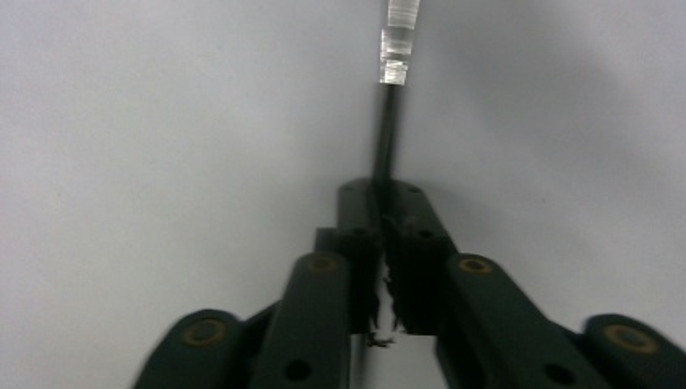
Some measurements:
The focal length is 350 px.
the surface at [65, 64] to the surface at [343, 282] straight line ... 9.6 centimetres
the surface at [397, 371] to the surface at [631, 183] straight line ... 9.4 centimetres
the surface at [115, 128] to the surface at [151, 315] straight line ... 6.2 centimetres
